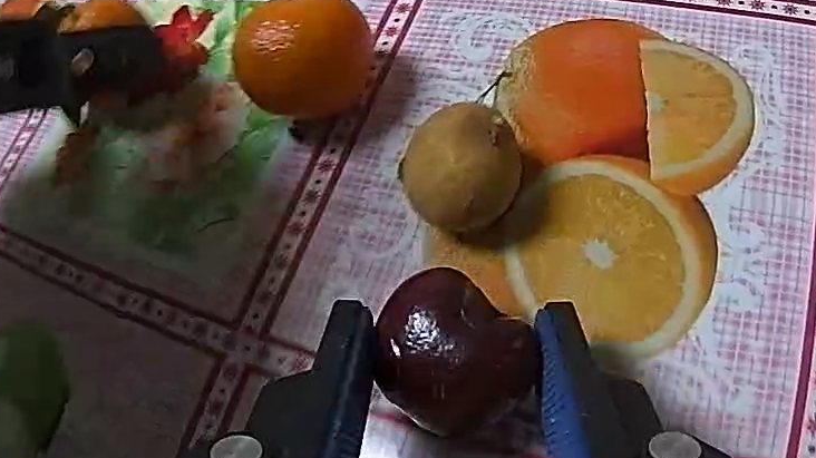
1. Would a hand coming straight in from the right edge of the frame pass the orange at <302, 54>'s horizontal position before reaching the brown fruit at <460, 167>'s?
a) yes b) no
b) no
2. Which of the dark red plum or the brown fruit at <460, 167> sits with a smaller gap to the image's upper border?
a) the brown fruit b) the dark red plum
a) the brown fruit
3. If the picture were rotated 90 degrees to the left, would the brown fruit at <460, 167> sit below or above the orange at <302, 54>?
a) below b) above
b) above
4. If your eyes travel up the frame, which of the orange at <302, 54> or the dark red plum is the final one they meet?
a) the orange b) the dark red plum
a) the orange
